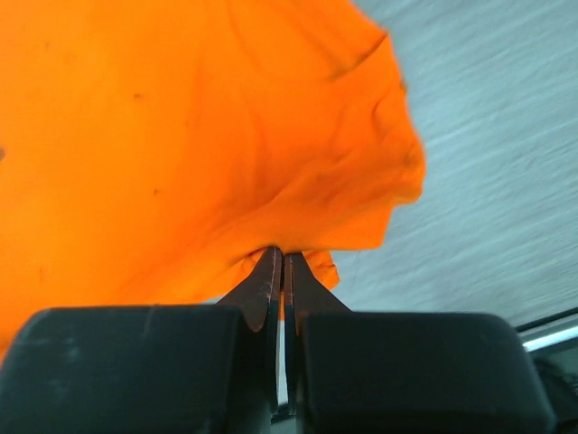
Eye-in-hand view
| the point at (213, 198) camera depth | 306mm |
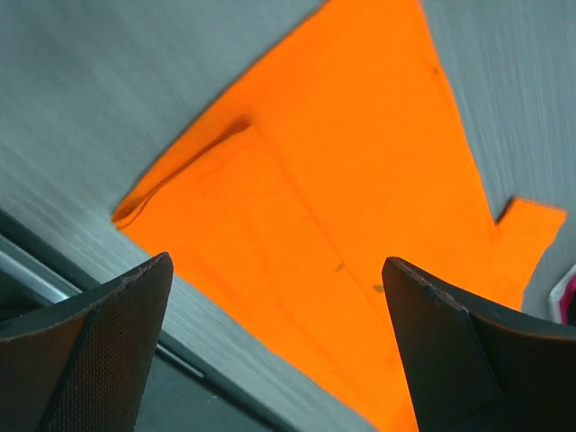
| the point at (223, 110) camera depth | 261mm |
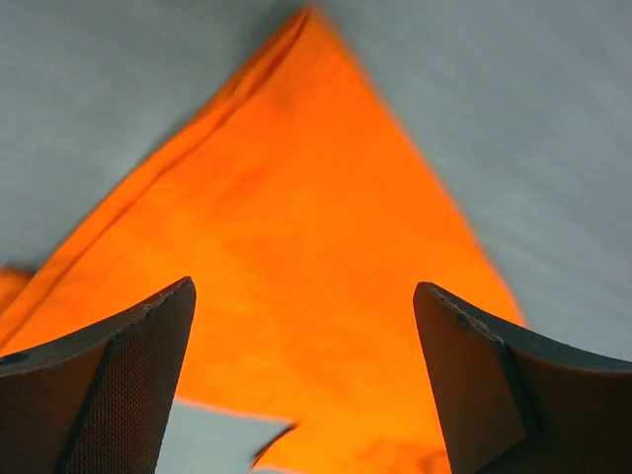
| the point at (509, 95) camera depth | 227mm |
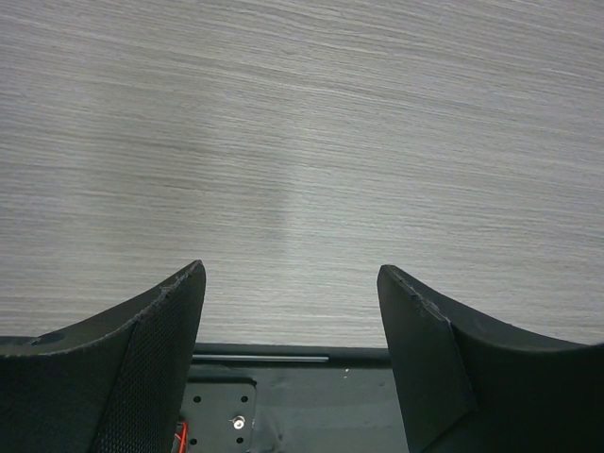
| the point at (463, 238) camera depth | 352mm |
